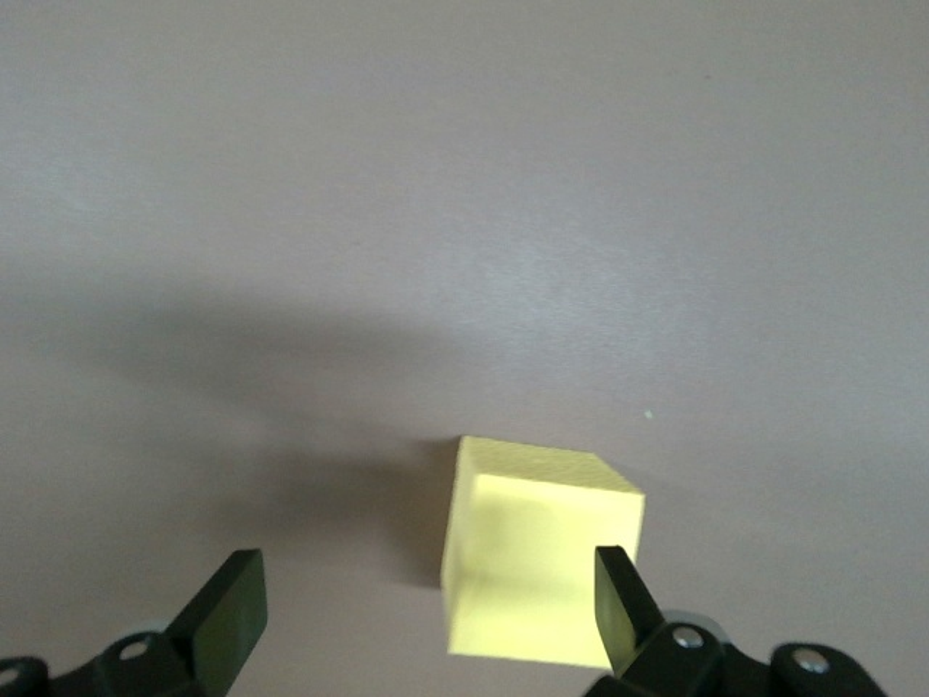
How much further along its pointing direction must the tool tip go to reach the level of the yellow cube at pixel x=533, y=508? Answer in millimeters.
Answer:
I'd say 27 millimeters.
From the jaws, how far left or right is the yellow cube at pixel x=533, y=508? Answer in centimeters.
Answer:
Should be 3.3 centimeters right.
